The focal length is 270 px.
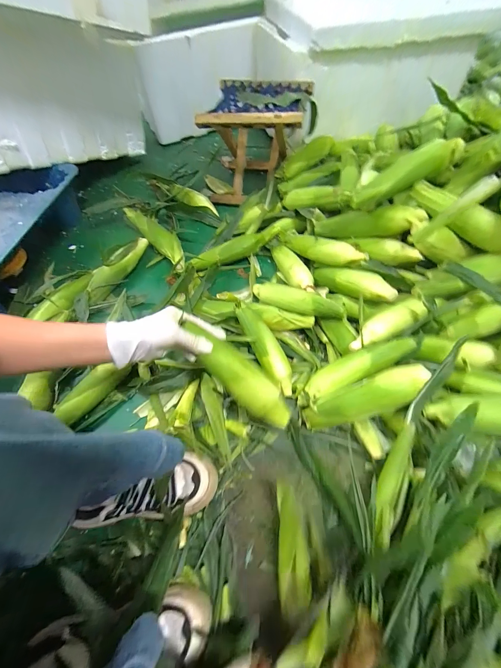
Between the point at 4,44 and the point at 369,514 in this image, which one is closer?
the point at 369,514

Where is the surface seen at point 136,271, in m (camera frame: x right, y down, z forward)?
(-0.320, -0.176, 0.758)

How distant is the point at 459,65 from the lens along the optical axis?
907 millimetres

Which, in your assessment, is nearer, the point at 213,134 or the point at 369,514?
the point at 369,514

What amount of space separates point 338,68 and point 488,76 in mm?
1011

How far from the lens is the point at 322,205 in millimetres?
694

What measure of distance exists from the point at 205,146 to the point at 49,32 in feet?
1.723

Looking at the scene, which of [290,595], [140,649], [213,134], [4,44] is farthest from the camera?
[213,134]

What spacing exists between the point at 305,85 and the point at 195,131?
833mm

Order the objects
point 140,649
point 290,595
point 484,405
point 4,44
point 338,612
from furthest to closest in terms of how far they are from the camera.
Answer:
point 4,44 > point 484,405 > point 290,595 > point 338,612 > point 140,649

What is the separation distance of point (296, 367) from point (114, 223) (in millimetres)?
779

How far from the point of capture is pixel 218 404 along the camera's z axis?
0.542 m

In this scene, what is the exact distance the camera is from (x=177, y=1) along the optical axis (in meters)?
0.845

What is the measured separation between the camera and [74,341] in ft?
1.147

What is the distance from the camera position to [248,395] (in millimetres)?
429

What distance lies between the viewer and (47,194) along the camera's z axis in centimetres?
75.7

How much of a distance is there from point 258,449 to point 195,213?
692 millimetres

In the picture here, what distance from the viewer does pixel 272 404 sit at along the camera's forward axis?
0.432 m

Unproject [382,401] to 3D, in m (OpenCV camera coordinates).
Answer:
(0.220, 0.113, 0.452)

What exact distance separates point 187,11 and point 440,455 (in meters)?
1.392

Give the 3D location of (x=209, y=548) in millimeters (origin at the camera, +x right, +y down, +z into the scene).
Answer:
(-65, 339, 429)

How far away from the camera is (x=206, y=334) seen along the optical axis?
428 millimetres

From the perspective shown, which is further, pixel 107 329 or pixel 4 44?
pixel 4 44
